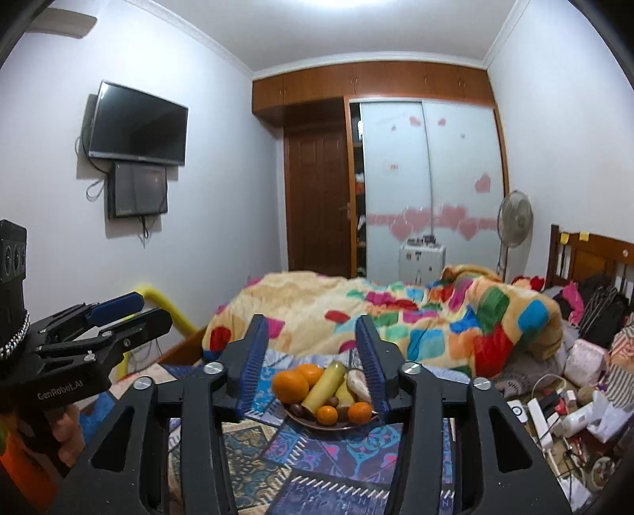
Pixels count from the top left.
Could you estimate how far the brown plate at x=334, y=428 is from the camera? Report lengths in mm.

Estimated at 306 millimetres.

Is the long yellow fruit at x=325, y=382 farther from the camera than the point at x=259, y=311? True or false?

false

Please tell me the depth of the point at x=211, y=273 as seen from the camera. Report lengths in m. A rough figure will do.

I'd say 1.83 metres.

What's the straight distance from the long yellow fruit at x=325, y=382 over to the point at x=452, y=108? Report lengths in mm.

~2457 millimetres

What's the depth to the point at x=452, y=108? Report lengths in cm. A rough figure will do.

166 centimetres, roughly.

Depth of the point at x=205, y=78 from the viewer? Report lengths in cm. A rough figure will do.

Close to 145 centimetres.

